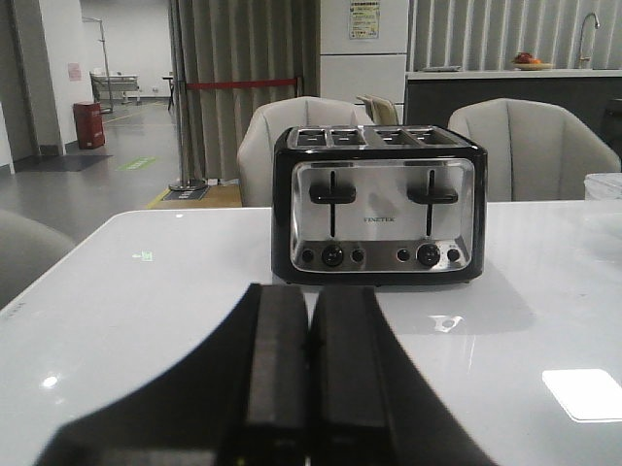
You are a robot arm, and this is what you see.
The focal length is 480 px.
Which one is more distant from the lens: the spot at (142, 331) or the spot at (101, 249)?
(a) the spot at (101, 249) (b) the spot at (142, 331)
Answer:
a
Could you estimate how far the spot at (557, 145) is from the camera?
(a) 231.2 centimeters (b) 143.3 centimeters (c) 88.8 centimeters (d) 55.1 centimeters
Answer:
b
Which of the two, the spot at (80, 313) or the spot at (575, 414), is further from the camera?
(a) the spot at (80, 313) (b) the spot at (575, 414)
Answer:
a
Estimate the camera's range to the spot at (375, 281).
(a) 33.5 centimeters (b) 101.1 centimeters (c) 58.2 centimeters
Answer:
c
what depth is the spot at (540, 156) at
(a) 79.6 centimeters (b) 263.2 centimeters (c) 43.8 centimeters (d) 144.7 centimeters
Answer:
d
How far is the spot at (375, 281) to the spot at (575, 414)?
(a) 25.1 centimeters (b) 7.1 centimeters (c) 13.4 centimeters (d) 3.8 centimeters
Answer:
a
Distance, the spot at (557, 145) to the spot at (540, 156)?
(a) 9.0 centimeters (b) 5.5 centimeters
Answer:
b
